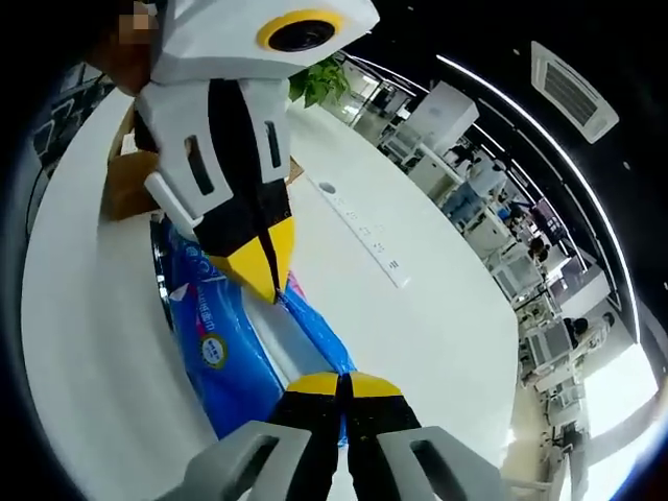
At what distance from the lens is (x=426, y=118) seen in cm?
410.7

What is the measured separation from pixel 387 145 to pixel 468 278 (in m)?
3.03

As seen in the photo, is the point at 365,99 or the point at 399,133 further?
the point at 365,99

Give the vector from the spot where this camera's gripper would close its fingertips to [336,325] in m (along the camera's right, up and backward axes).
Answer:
(-0.021, -0.013, -0.131)

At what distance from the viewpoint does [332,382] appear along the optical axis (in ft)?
0.29

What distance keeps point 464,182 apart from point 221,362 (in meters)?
2.85

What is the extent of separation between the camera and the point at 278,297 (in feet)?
0.42

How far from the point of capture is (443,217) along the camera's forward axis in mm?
806

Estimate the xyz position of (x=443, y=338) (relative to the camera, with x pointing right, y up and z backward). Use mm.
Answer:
(174, -125, -350)

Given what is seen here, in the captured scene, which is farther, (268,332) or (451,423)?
(451,423)

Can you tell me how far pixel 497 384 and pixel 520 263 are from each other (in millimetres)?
2288

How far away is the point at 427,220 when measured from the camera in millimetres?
666

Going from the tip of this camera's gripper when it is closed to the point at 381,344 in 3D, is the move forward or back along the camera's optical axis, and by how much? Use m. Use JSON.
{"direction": "forward", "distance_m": 0.148}

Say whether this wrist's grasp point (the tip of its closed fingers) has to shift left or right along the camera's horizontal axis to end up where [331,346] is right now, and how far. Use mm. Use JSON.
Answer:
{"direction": "left", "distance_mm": 19}

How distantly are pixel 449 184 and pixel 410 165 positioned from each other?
0.65 m

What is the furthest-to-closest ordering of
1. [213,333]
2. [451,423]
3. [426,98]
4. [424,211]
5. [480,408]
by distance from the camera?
1. [426,98]
2. [424,211]
3. [480,408]
4. [451,423]
5. [213,333]

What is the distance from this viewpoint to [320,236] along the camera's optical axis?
1.120ft

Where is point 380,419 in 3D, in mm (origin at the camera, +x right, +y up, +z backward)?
(12, -52, -63)

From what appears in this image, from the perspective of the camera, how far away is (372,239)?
0.41 meters

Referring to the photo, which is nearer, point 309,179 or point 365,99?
point 309,179

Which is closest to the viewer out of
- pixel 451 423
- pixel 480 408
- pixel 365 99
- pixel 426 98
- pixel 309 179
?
pixel 451 423

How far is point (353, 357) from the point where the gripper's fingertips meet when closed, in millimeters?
124

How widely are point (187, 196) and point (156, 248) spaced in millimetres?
189

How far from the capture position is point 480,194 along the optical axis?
207.6 cm

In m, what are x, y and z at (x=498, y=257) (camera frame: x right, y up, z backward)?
(1.905, 0.138, -2.259)

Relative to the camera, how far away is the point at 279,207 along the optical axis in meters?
0.11

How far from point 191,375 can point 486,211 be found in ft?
10.39
